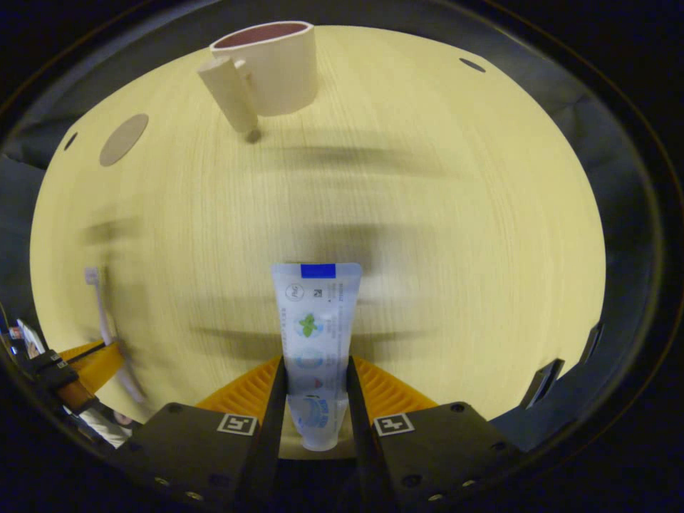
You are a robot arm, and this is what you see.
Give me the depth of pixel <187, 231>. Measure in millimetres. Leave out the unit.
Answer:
147
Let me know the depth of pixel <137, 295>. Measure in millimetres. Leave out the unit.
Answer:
136
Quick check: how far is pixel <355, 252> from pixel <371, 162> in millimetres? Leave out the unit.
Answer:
81
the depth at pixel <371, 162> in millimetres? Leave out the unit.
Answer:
164
